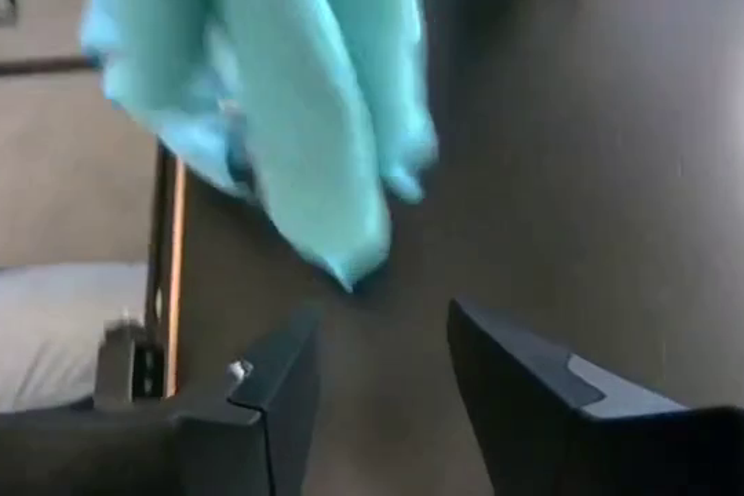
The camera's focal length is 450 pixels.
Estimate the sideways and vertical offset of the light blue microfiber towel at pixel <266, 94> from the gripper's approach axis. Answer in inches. left: 2.5 in; up: 1.8 in
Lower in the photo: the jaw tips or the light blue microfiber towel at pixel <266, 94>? the jaw tips
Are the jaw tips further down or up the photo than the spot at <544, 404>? up
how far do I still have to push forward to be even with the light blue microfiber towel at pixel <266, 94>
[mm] 187 mm
